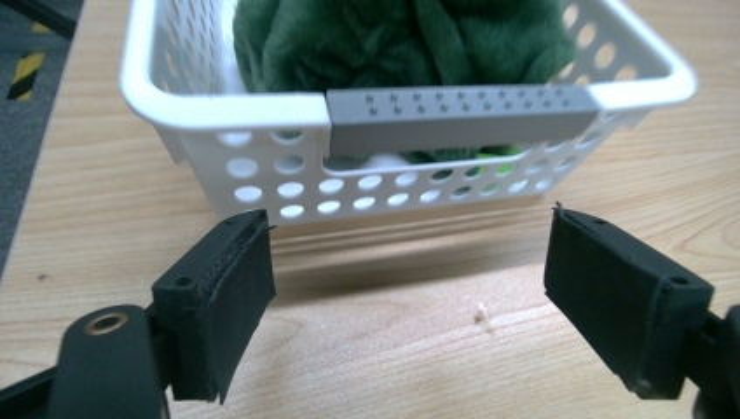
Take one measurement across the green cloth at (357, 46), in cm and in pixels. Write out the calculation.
True size ≈ 14.3 cm
Endpoints: (234, 46), (573, 46)
Size in the image = 573 - 234 = 339 px
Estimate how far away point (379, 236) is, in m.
0.16
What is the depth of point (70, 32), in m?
1.05
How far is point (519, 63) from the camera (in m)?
0.15
